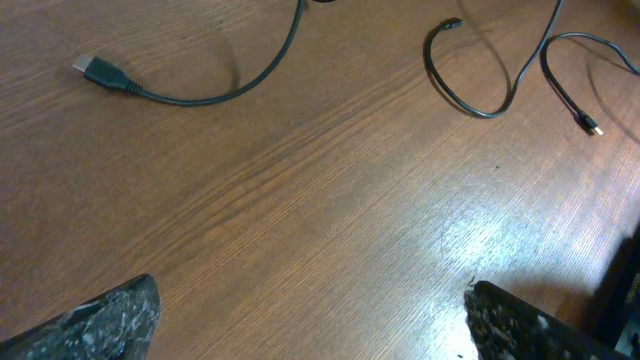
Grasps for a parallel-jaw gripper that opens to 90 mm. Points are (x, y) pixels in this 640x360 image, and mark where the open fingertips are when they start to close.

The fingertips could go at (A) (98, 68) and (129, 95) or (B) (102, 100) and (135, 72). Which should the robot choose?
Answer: B

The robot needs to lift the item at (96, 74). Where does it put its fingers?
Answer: [[99, 97], [127, 67]]

